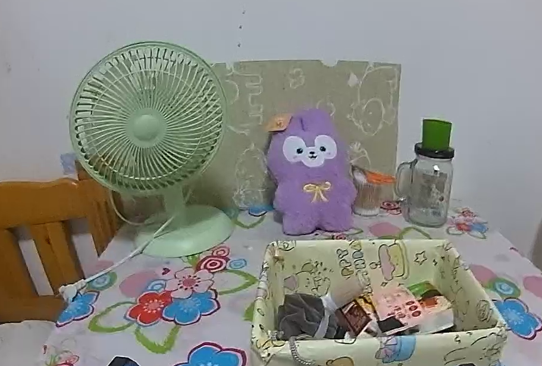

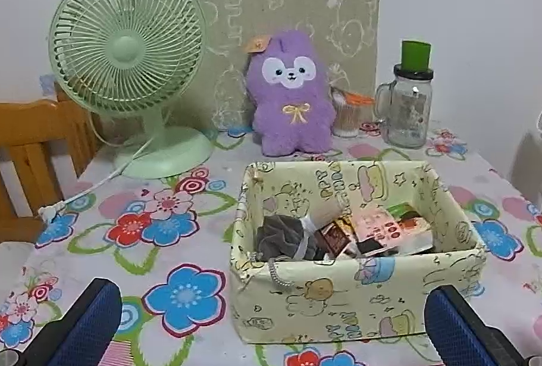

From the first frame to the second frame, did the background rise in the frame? Yes.
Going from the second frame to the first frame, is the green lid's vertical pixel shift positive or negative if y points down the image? Positive.
